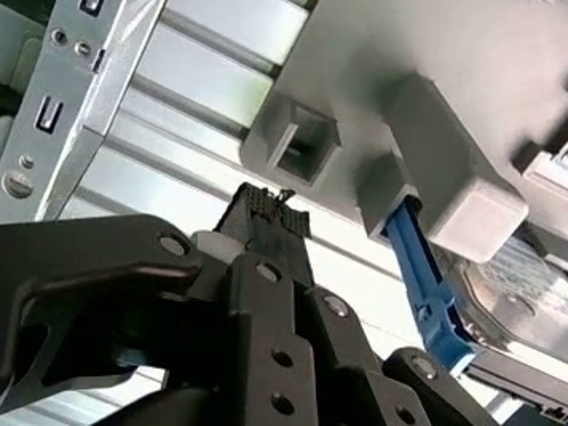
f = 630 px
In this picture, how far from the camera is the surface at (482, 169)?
Approximately 24.0 cm
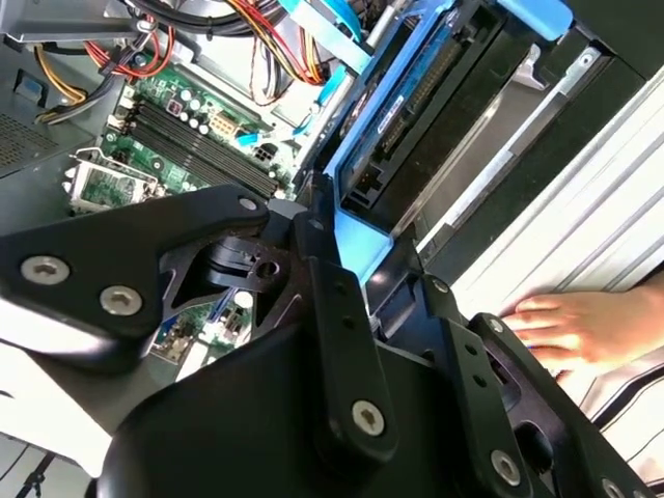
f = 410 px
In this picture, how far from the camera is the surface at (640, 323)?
Approximately 38.7 cm
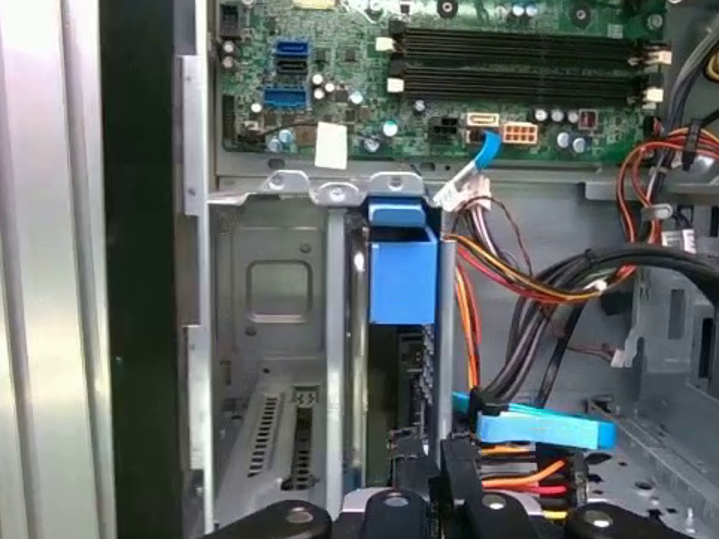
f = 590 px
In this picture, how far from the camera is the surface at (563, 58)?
Approximately 31.7 cm
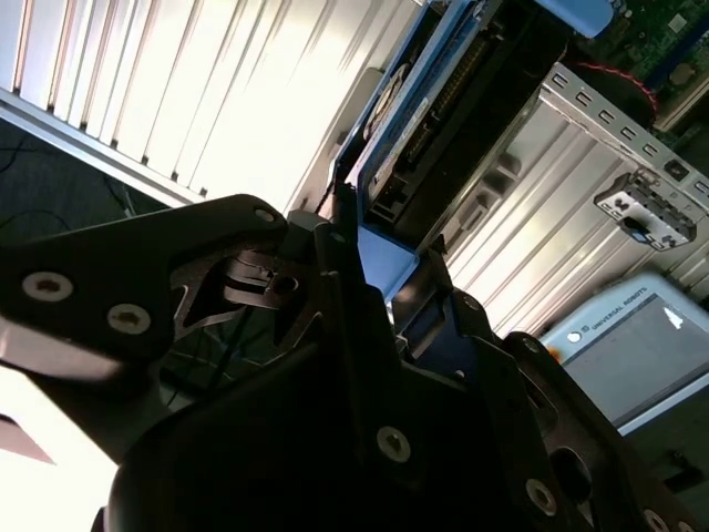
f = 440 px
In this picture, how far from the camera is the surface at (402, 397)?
Approximately 7.5 cm
